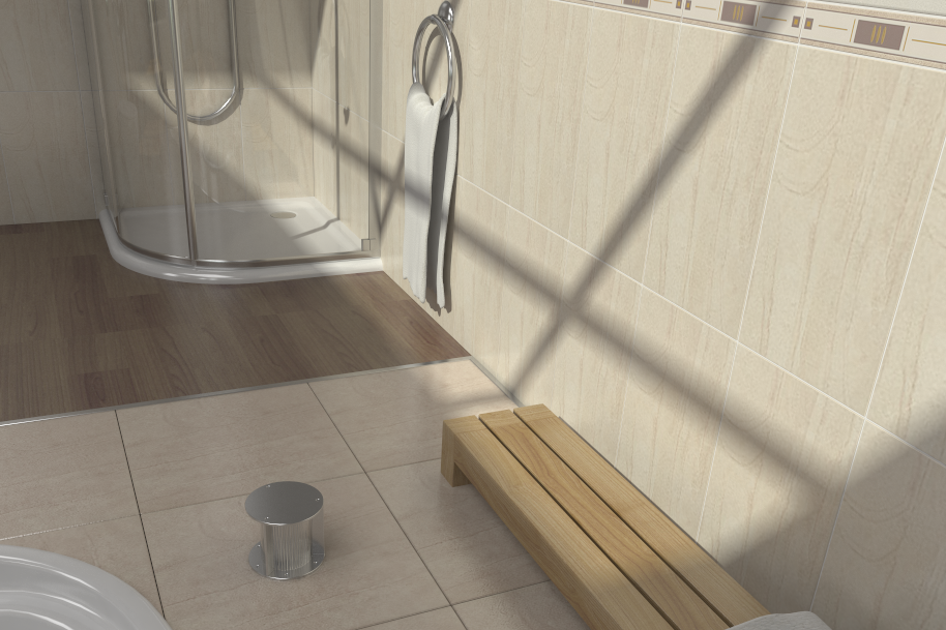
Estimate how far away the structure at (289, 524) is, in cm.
180.5
